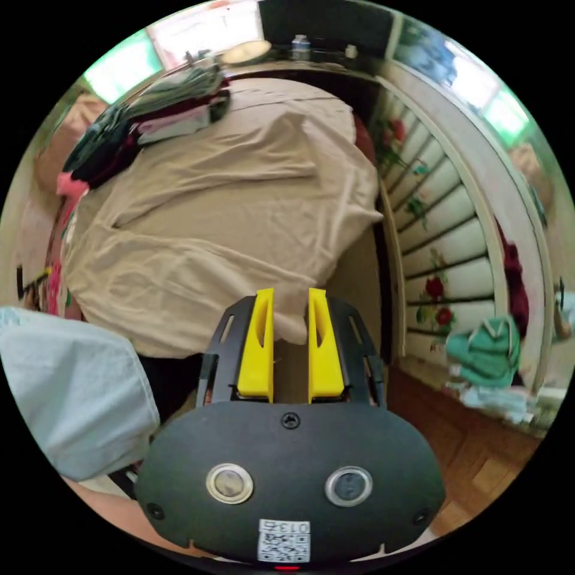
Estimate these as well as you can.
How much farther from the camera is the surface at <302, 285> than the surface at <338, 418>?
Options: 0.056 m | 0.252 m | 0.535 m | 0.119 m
0.252 m
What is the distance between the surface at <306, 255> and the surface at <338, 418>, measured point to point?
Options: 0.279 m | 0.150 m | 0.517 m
0.279 m
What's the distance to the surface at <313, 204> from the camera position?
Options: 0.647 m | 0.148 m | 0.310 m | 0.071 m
0.310 m
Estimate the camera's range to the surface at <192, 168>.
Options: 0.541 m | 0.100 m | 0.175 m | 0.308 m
0.308 m
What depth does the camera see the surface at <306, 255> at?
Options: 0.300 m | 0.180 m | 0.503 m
0.300 m
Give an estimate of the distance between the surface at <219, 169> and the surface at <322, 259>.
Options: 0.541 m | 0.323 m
0.323 m
